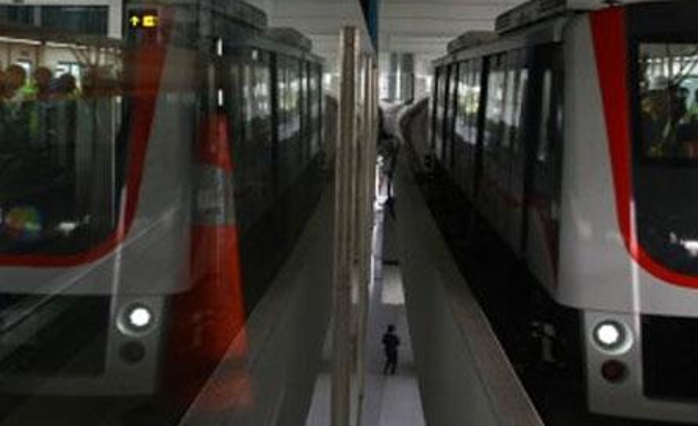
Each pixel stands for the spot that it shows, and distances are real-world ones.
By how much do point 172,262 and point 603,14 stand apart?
406cm

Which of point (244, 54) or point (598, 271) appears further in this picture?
point (598, 271)

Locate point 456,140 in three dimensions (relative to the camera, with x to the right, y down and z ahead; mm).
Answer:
(1268, -860, 12503)

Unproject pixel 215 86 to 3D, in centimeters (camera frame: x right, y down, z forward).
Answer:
(-35, -33, 278)

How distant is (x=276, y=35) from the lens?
151 inches

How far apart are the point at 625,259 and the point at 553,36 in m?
1.50

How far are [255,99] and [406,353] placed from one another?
1369cm

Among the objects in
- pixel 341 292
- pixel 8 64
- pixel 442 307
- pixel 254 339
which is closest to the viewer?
pixel 8 64

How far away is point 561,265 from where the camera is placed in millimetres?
5516

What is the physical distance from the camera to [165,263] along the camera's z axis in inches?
88.6

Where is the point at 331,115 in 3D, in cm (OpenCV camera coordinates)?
(-9, -48, 522)

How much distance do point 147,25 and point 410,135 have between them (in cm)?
2351

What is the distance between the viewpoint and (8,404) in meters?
1.66

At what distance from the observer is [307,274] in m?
4.30

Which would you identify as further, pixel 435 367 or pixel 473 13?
pixel 473 13

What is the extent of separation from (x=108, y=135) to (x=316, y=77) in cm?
350

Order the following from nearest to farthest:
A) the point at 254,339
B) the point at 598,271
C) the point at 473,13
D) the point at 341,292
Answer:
the point at 341,292, the point at 254,339, the point at 598,271, the point at 473,13

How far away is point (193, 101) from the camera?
244 cm

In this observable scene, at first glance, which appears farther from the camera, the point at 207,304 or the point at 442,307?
the point at 442,307

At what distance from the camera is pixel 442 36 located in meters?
27.5

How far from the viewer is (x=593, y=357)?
544 centimetres

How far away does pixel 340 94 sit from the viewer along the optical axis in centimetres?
244

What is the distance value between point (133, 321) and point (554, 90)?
4.28 meters
